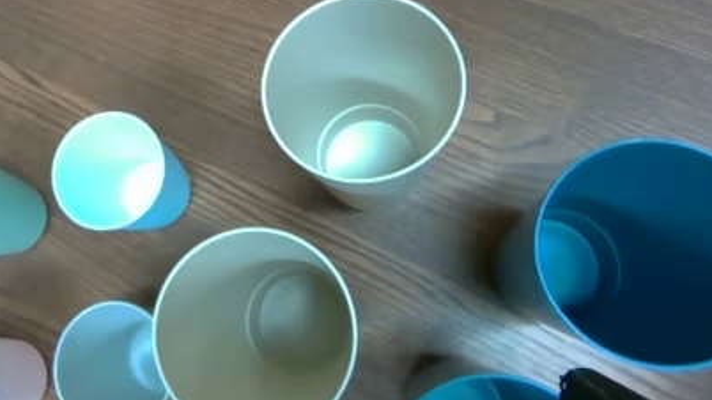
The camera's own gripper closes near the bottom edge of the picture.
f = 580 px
From the hand's current position, the blue cup near (645, 255) is to the right.
Along the tool axis, the blue cup near (645, 255) sits beyond the tool tip by 0.187 meters.
